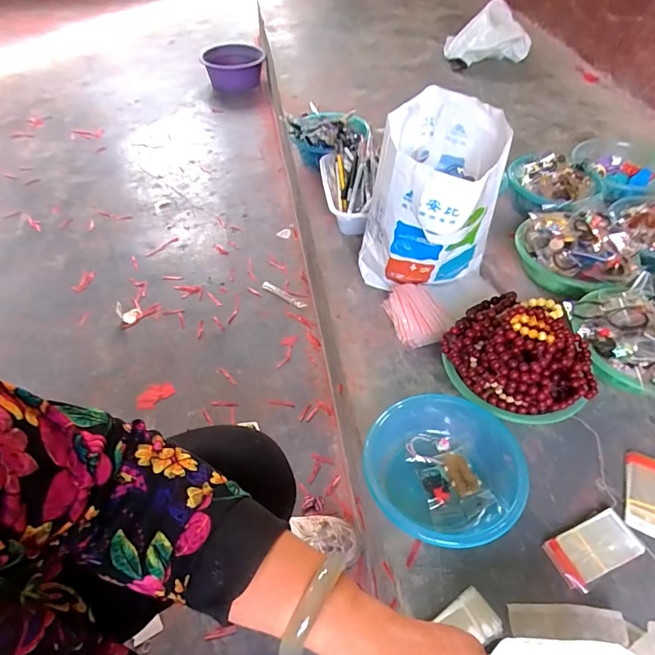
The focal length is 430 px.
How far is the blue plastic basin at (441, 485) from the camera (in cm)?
64.1
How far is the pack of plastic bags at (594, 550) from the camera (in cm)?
60.4
